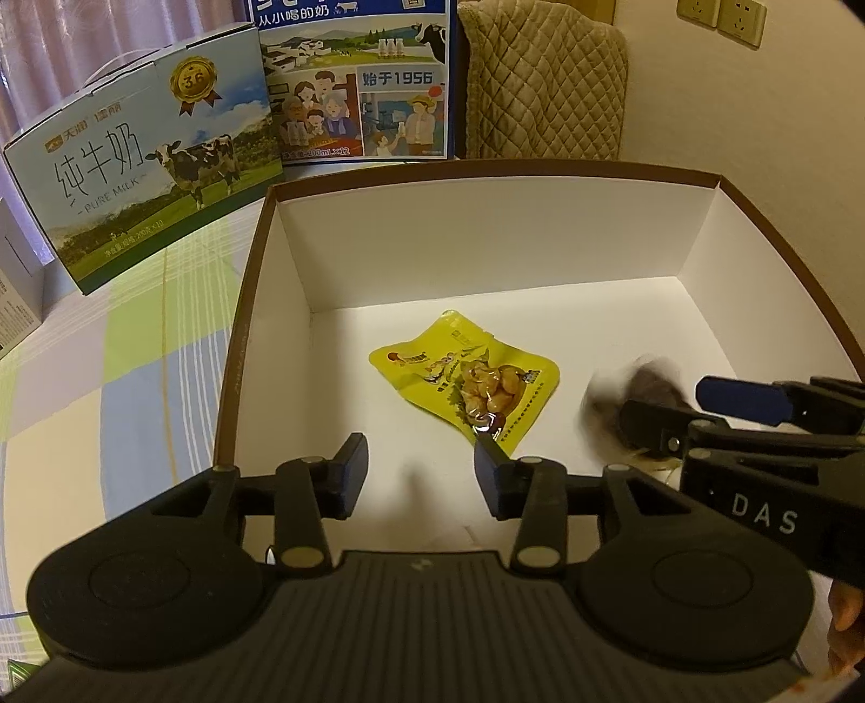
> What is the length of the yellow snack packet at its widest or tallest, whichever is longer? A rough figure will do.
0.10 m.
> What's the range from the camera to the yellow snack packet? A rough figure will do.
0.25 m.
